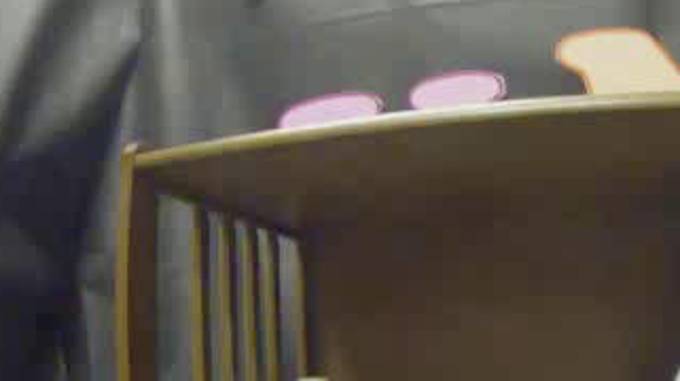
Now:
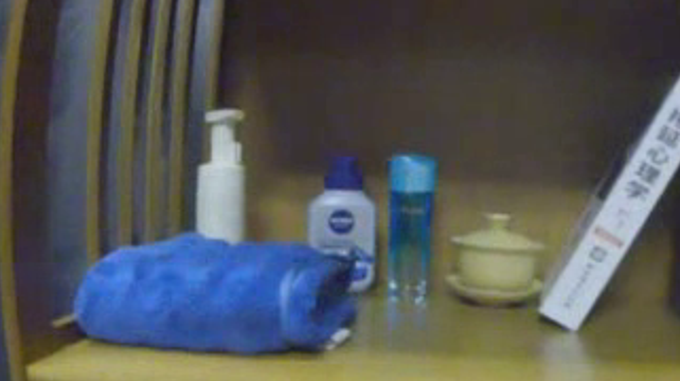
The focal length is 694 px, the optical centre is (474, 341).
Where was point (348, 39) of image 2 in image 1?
[417, 290]
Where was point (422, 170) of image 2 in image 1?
out of view
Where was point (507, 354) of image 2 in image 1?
out of view
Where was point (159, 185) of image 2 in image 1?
out of view
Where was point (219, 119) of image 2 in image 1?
out of view
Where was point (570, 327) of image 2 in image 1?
out of view
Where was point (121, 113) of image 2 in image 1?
out of view
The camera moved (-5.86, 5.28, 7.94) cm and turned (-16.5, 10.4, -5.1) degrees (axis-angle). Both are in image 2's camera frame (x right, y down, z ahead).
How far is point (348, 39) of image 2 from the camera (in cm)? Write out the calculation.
In image 1: (417, 290)
Lens distortion: too large to triangulate
Depth: about 61.4 cm
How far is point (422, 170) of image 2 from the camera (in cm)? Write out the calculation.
In image 1: out of view, so can't triangulate
Depth: about 56.8 cm
